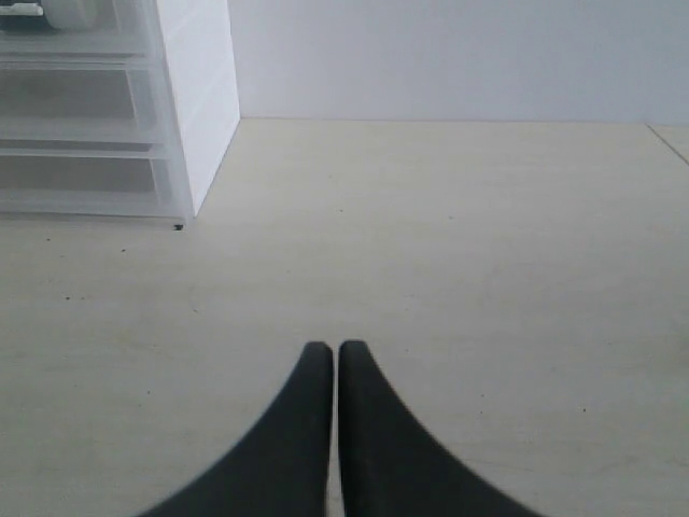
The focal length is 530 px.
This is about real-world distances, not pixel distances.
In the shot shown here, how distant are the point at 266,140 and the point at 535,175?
1.000 ft

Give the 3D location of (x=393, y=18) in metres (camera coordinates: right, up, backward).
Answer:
(0.057, 0.245, -0.602)

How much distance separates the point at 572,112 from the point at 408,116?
0.201 meters

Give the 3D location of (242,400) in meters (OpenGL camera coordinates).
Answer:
(-0.061, -0.100, -0.325)

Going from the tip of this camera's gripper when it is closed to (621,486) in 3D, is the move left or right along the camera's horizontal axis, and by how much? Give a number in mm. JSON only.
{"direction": "right", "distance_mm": 147}

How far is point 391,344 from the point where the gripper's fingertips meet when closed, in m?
0.248

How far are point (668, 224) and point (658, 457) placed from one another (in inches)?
10.25

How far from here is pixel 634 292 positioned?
40.9cm

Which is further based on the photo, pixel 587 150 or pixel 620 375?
pixel 587 150

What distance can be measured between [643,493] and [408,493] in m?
0.281

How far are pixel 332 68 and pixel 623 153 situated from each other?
34.9 centimetres

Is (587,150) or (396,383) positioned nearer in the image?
(396,383)

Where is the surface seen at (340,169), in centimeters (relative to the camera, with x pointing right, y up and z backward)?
(-0.2, 7.1, -56.9)

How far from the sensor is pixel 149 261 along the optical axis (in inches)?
17.16

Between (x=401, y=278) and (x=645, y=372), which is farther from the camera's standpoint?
(x=401, y=278)

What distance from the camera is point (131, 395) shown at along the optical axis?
12.87 inches

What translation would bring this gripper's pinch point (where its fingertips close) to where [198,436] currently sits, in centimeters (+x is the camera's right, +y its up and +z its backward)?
(-8.1, -8.2, -18.3)

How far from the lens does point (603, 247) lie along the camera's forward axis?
45.5 centimetres

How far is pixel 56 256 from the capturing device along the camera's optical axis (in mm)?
440

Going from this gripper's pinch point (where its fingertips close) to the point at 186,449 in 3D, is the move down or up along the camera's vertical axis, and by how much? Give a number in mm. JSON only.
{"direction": "down", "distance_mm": 87}

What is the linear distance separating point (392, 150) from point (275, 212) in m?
0.181

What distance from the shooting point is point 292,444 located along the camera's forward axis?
76mm

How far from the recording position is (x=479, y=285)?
414 millimetres

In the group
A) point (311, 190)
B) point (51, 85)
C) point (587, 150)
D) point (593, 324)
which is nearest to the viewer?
point (593, 324)

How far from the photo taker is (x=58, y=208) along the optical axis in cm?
48.3

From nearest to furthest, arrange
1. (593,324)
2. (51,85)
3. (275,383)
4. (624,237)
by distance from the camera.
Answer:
1. (275,383)
2. (593,324)
3. (51,85)
4. (624,237)

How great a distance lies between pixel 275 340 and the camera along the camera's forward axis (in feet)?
1.196
